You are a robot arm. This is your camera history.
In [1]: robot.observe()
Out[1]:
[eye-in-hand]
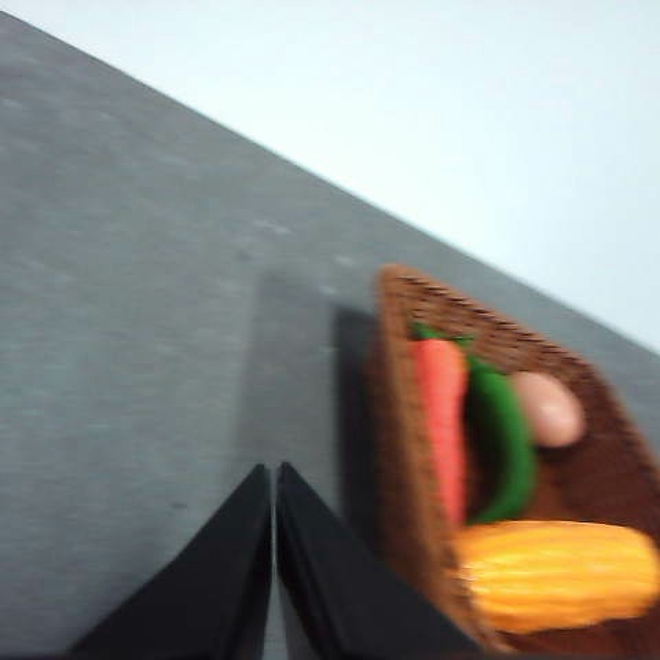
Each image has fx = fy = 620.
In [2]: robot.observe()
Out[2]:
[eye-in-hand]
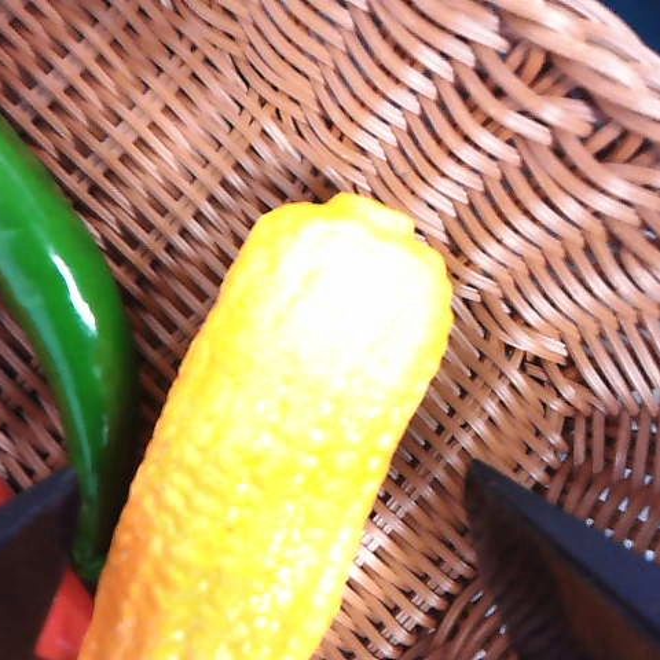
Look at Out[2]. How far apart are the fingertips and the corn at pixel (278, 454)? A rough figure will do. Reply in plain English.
The distance separating the corn at pixel (278, 454) from the fingertips is 17 millimeters.
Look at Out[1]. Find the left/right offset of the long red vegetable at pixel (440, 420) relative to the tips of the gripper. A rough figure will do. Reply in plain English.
In the left-right direction, the long red vegetable at pixel (440, 420) is displaced from the claw by 91 millimeters right.
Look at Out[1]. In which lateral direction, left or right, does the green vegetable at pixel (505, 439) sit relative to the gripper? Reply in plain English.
To center on the green vegetable at pixel (505, 439), the arm must translate right.
